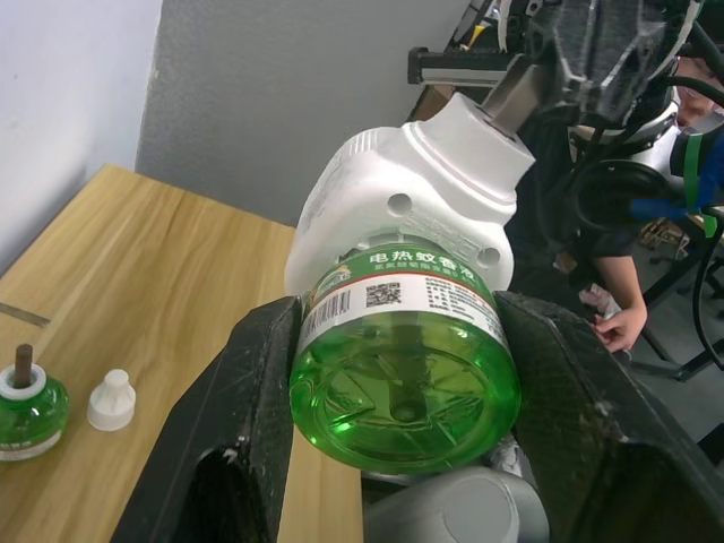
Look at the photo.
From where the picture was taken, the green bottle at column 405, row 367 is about 7.8cm away.
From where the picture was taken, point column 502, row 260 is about 10.2cm away.
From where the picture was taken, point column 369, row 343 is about 7.6cm away.
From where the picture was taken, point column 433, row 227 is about 10.0cm away.
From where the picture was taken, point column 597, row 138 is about 26.3cm away.
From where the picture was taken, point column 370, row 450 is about 8.7cm away.
